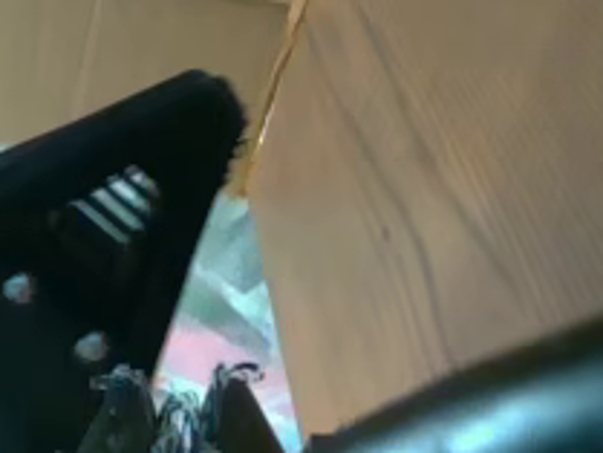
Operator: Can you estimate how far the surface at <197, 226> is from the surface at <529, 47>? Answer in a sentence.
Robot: The surface at <529, 47> and the surface at <197, 226> sit about 12 inches from each other.
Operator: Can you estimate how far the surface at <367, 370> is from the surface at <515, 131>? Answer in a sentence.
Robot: The surface at <515, 131> and the surface at <367, 370> sit about 8 inches from each other.
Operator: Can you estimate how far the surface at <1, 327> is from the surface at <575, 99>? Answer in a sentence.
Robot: The surface at <575, 99> and the surface at <1, 327> sit about 12 inches from each other.
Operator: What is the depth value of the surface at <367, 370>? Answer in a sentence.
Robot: The estimated depth of the surface at <367, 370> from the camera is 24 inches.
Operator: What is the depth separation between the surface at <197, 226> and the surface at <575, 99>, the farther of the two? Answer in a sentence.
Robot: The additional distance from the camera to the surface at <575, 99>, beyond the surface at <197, 226>, is 9 inches.
